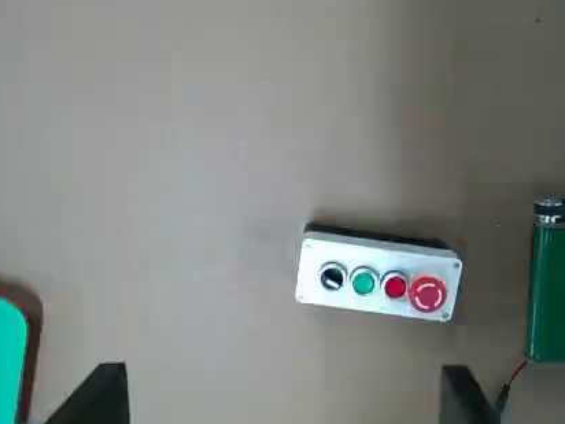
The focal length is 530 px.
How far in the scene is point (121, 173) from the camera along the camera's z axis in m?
0.62

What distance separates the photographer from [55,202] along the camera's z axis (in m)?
0.64

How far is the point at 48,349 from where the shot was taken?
67.8cm

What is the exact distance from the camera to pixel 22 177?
0.63m

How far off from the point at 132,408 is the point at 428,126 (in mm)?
504

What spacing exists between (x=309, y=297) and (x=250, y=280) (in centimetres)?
9.9

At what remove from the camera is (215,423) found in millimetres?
687

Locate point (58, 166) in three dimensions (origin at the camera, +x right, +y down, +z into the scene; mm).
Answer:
(-256, -52, 625)

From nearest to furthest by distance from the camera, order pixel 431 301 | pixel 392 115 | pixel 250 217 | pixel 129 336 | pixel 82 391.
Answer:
pixel 82 391
pixel 431 301
pixel 392 115
pixel 250 217
pixel 129 336

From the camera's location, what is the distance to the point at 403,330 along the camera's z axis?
64.2 centimetres

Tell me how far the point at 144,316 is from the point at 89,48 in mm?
316

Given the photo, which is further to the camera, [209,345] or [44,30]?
[209,345]

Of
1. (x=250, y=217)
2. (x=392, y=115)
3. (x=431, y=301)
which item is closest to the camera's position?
(x=431, y=301)

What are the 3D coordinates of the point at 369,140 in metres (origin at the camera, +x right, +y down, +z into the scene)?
(0.098, -0.080, 0.594)

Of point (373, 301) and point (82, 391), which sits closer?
point (82, 391)

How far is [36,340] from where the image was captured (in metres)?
0.68

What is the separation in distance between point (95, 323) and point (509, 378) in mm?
515

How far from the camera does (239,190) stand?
0.62 meters

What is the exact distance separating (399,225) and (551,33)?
0.27 m

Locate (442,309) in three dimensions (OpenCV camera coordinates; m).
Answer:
(0.169, 0.103, 0.554)

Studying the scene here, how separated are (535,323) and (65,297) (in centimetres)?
54.6

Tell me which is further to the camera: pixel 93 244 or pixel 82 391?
pixel 93 244

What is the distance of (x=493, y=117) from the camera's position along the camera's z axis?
578 mm
